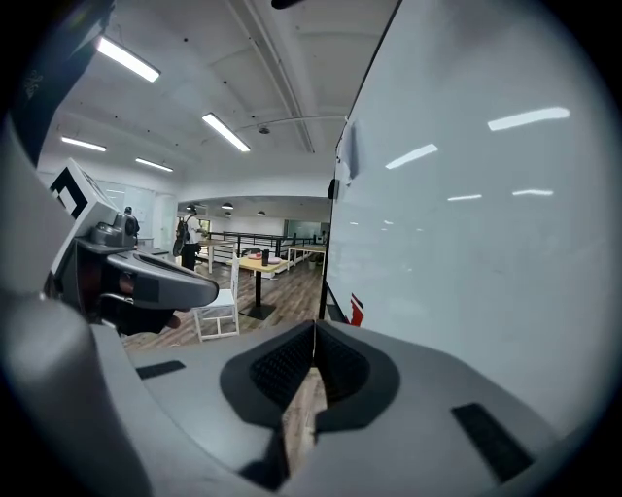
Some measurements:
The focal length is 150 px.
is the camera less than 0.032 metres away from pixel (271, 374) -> nope
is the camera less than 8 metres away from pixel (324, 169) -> yep
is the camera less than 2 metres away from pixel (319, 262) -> nope
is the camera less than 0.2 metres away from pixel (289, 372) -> yep
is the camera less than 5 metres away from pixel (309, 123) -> yep
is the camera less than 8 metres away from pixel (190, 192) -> yep
